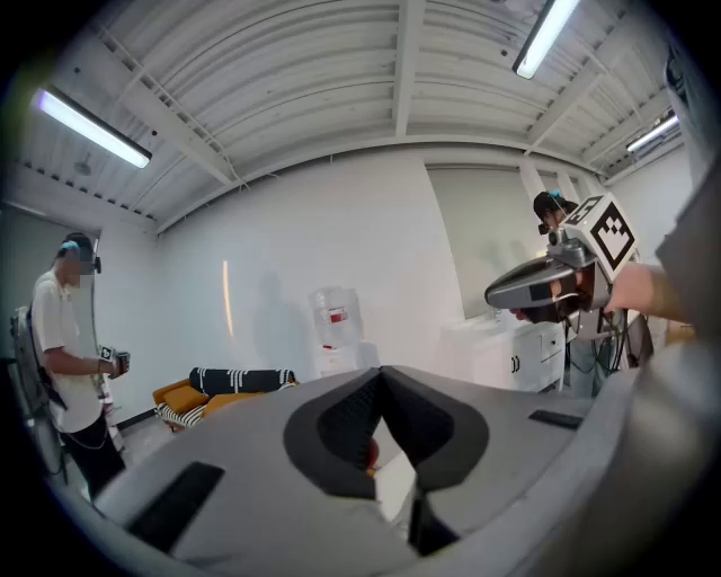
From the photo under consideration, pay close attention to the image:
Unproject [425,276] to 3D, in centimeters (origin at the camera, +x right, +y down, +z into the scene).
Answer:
(48.6, -6.0, 144.1)

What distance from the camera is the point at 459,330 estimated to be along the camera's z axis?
1215 mm

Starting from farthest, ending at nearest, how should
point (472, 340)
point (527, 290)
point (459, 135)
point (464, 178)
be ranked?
point (464, 178) > point (459, 135) > point (472, 340) > point (527, 290)

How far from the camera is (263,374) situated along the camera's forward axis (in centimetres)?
135.4

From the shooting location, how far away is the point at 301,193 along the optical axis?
1559mm

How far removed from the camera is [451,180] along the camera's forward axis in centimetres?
161.3

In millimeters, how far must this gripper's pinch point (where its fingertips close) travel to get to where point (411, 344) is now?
1415

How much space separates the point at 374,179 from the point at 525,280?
5.686ft

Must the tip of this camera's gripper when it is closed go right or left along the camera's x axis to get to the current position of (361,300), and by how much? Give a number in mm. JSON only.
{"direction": "left", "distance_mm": 81}

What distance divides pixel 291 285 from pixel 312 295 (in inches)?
16.96

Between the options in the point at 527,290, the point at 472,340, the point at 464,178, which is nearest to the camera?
the point at 527,290

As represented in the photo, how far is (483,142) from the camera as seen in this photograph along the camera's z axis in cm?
137.8

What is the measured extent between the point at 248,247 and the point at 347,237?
1.073 meters

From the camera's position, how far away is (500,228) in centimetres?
154.4

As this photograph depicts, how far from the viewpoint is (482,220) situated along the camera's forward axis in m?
1.556

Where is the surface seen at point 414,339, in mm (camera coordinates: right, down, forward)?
(383, 487, 1398)

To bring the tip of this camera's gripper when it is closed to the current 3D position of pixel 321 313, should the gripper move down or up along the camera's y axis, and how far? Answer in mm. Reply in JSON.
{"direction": "down", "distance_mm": 162}

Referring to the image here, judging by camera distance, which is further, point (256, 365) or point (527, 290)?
point (256, 365)

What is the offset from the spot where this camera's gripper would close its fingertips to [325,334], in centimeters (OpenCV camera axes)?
(-32.4, 30.7, 104.5)

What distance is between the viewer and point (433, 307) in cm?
141.6

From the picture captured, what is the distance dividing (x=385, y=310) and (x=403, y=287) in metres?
0.248

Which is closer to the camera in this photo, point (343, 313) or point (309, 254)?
point (343, 313)

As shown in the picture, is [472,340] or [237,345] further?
[237,345]

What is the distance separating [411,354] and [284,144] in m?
2.419

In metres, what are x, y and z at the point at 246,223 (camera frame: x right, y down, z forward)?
(-1.355, -0.658, 1.565)

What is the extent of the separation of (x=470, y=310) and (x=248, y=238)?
92.86 inches

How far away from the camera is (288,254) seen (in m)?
1.509
